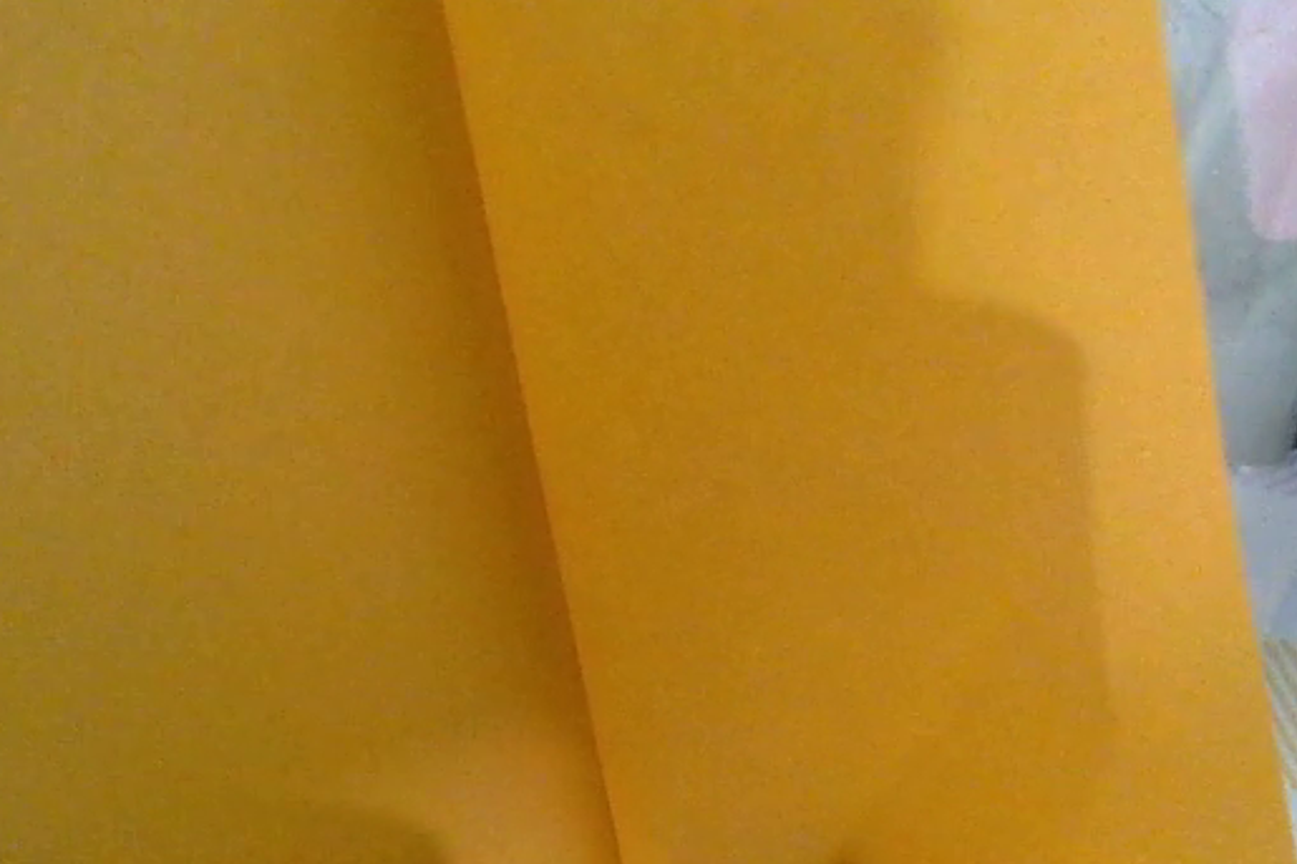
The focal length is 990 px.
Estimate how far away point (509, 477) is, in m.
0.09
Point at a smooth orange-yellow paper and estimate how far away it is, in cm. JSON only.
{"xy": [834, 207], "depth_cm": 7.7}
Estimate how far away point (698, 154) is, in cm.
7.7
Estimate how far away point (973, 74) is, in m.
0.07
